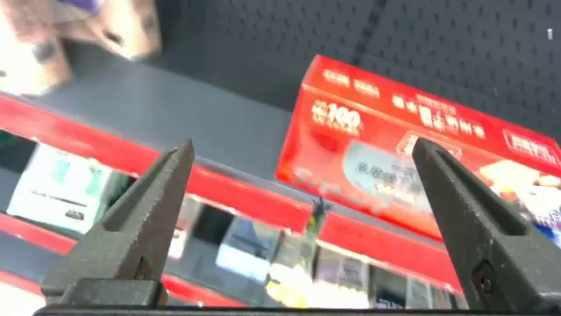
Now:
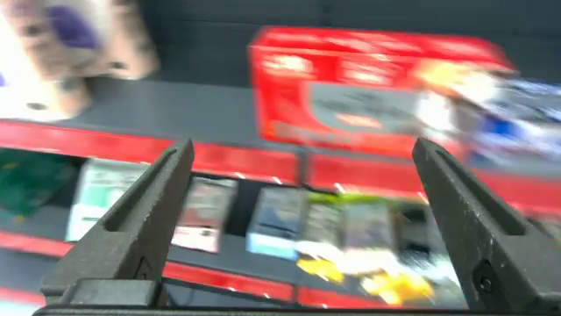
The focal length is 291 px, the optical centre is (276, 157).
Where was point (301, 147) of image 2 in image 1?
[320, 197]
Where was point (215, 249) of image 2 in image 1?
[179, 254]
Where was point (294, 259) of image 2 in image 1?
[263, 282]
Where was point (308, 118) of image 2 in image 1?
[338, 173]
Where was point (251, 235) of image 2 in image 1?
[223, 247]
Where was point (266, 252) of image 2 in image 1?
[234, 268]
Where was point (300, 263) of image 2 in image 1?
[268, 287]
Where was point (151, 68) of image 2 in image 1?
[152, 48]
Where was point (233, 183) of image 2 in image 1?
hidden
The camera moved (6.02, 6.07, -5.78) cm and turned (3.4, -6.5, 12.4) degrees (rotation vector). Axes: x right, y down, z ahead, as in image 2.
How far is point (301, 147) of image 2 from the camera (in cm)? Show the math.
Same point in image 1: (320, 197)
Lens distortion: small
Corrected for the turn = (320, 197) rotated by (-3.4, 6.5, -12.4) degrees = (365, 201)
Parallax in x = 365 − 301 = 64 px
Pixels from centre = 365 − 276 = 89 px
Depth = (focal length × move right − pixels from centre × move ahead) ÷ parallax = (291 × 6.02 − 89 × (-5.78)) ÷ 64 = (1751.82 − (-514.42)) ÷ 64 = 2266.24 ÷ 64 = 35.4 cm
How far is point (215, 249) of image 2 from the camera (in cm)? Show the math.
Same point in image 1: (179, 254)
Lens distortion: small
Corrected for the turn = (179, 254) rotated by (-3.4, 6.5, -12.4) degrees = (237, 286)
Parallax in y = 286 − 249 = 37 px
Pixels from centre = 286 − 157 = 129 px
Depth = (focal length × move down − pixels from centre × move ahead) ÷ parallax = (291 × 6.07 − 129 × (-5.78)) ÷ 37 = (1766.37 − (-745.62)) ÷ 37 = 2511.99 ÷ 37 = 67.9 cm
